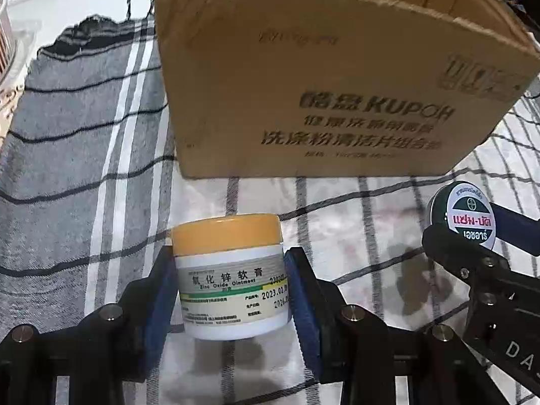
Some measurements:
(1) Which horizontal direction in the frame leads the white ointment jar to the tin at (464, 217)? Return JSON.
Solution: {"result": "right"}
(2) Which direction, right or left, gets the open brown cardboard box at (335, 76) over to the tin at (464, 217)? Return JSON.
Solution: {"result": "right"}
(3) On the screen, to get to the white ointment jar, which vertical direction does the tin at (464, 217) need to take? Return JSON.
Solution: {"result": "down"}
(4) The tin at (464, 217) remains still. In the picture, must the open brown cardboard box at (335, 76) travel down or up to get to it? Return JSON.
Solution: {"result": "down"}
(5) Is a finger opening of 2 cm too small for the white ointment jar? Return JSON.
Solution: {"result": true}
